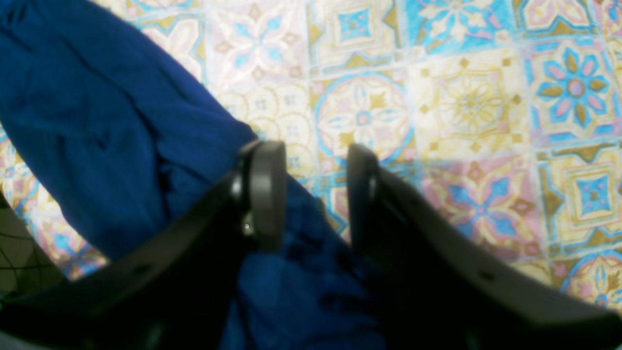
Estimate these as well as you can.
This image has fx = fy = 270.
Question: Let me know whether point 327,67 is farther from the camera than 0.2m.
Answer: Yes

